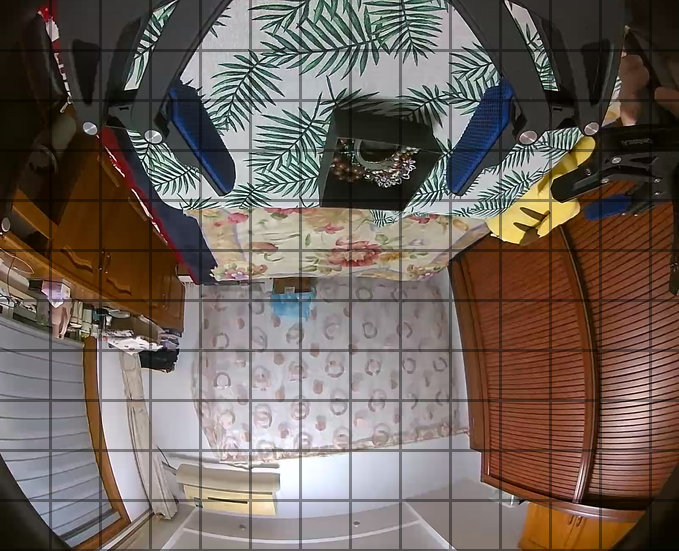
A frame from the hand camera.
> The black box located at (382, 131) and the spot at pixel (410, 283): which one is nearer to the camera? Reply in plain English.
The black box located at (382, 131), by the look of it.
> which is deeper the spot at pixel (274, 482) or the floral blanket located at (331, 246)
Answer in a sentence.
The spot at pixel (274, 482) is the more distant one.
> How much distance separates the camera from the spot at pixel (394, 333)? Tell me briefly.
Close to 222 cm.
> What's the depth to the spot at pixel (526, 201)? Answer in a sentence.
I'd say 63 cm.
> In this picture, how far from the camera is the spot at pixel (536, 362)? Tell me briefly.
Estimated at 85 cm.
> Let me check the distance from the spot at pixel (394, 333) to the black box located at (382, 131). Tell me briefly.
approx 215 cm
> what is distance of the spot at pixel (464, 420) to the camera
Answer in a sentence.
It's about 197 cm away.
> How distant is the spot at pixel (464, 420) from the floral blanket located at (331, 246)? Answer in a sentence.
I'd say 211 cm.
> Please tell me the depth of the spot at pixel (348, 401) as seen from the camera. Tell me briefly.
196 cm or so.
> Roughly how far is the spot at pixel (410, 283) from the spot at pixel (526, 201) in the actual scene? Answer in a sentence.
I'd say 183 cm.
